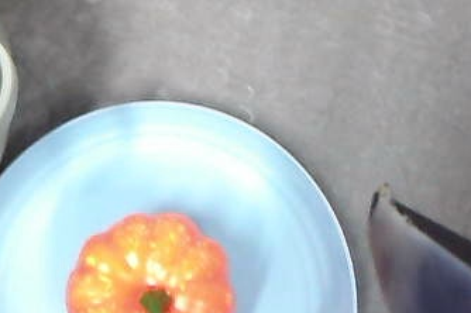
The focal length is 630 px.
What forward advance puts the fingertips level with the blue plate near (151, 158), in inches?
8.3
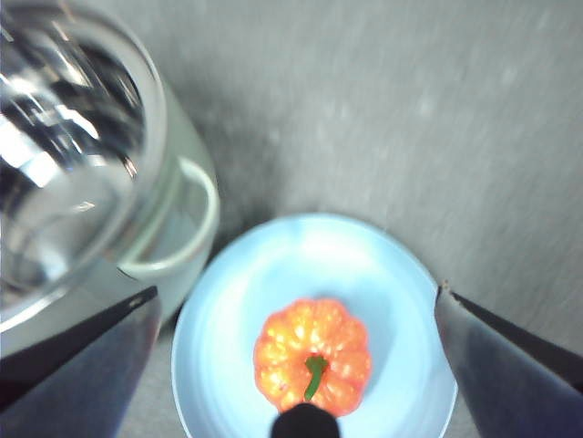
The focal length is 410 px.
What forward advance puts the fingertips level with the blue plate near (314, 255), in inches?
7.4
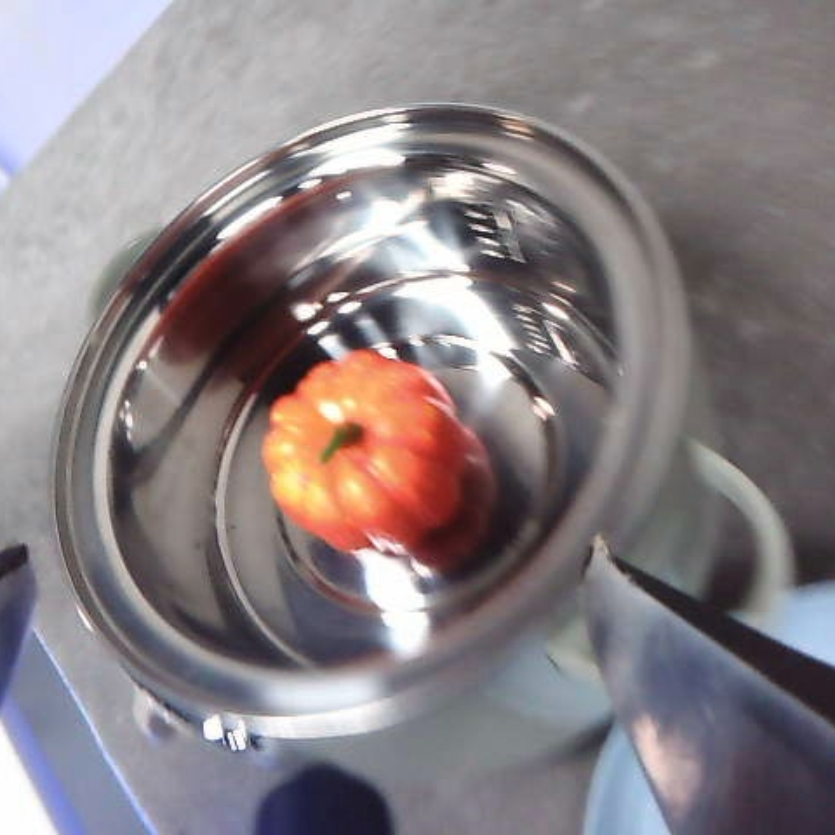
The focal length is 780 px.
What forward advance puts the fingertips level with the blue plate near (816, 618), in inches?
4.5
